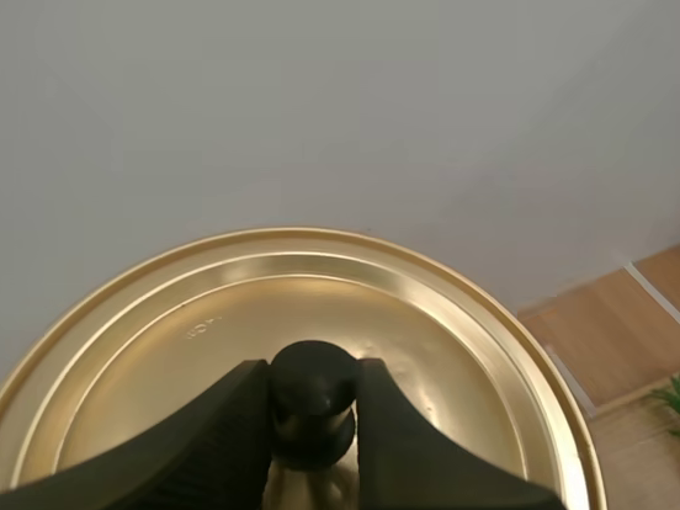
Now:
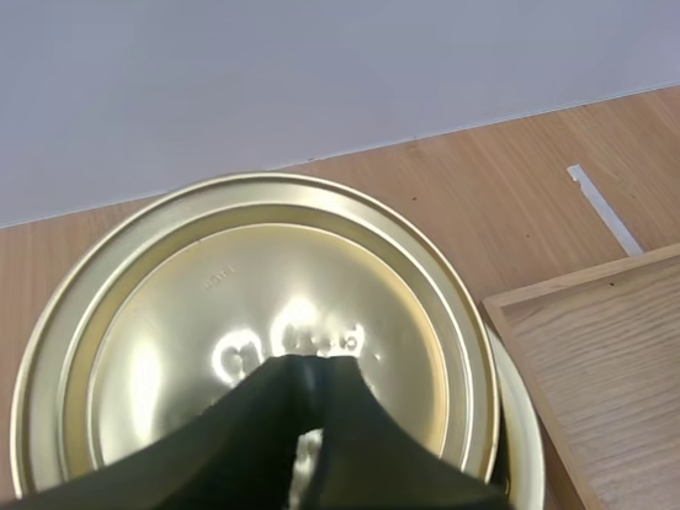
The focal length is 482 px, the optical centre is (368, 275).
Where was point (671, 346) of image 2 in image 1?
[609, 471]
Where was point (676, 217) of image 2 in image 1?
[615, 376]
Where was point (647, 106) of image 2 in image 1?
[594, 290]
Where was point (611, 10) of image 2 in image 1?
[547, 260]
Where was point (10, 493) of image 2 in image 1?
out of view
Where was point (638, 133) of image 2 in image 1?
[588, 314]
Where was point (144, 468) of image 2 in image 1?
on the gripper
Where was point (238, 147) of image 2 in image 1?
hidden
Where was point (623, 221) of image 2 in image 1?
[579, 383]
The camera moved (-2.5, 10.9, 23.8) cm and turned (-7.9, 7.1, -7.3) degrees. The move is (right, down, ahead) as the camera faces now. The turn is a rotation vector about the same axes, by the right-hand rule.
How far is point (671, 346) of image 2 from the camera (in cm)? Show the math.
Match in image 1: (609, 471)
Lens distortion: small
With the camera's turn undone = (609, 471) rotated by (7.9, -7.1, 7.3) degrees = (509, 412)
Shift in x = 509 - 671 = -162 px
Pixels from centre = 509 - 368 = 141 px
Depth = (focal length · move right - pixels from centre · move ahead) / shift = (482 · (-2.5) - 141 · 23.8) / (-162) = (-1205 - 3355.8) / (-162) = -4560.8 / (-162) = 28.2 cm
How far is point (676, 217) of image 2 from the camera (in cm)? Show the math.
Match in image 1: (615, 376)
Lens distortion: small
With the camera's turn undone = (615, 376) rotated by (7.9, -7.1, 7.3) degrees = (530, 329)
Shift in x = 530 - 676 = -146 px
Pixels from centre = 530 - 368 = 162 px
Depth = (focal length · move right - pixels from centre · move ahead) / shift = (482 · (-2.5) - 162 · 23.8) / (-146) = (-1205 - 3855.6) / (-146) = -5060.6 / (-146) = 34.7 cm
